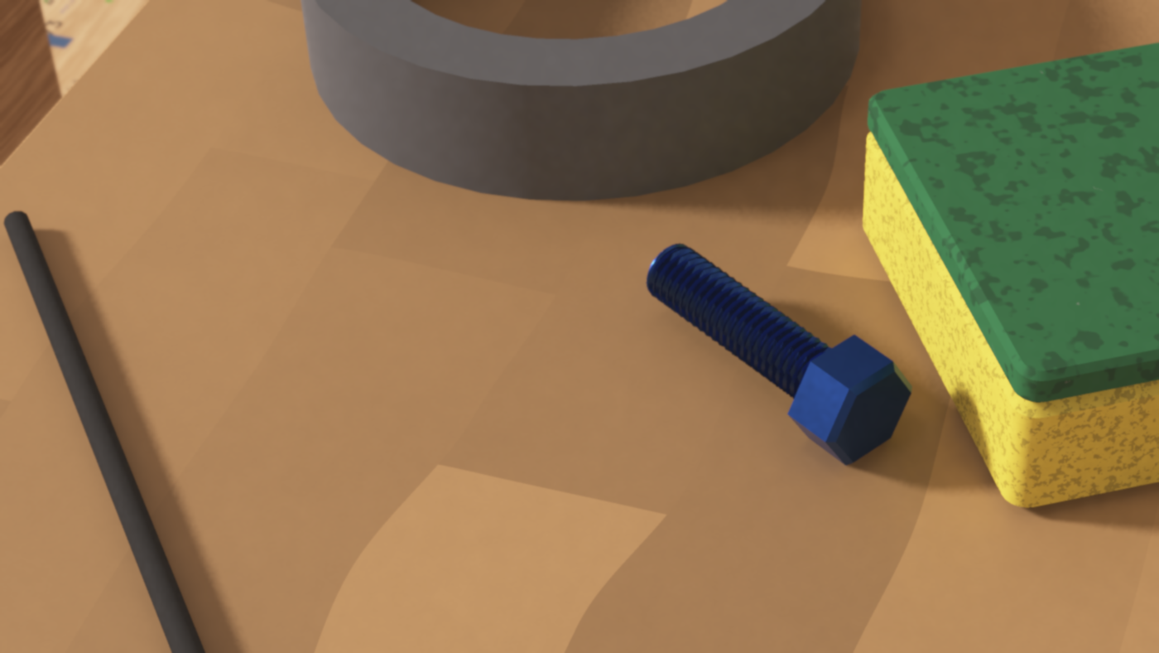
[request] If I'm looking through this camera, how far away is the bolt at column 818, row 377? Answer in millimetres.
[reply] The range from the camera to the bolt at column 818, row 377 is 344 millimetres.
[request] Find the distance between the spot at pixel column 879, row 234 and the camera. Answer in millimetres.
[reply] From where the picture was taken, the spot at pixel column 879, row 234 is about 380 millimetres away.
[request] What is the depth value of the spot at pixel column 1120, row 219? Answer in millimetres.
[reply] The range from the camera to the spot at pixel column 1120, row 219 is 347 millimetres.
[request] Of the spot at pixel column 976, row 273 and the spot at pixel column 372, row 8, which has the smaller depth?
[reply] Of the spot at pixel column 976, row 273 and the spot at pixel column 372, row 8, nearest the camera position is the spot at pixel column 976, row 273.
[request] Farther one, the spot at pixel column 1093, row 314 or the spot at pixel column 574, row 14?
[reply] In this photo, of the spot at pixel column 1093, row 314 and the spot at pixel column 574, row 14, the more distant one is the spot at pixel column 574, row 14.
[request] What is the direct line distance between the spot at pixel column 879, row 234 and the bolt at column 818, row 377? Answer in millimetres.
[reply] The actual distance between the spot at pixel column 879, row 234 and the bolt at column 818, row 377 is close to 45 millimetres.
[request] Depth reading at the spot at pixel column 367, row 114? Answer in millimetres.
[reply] From where the picture was taken, the spot at pixel column 367, row 114 is about 409 millimetres away.
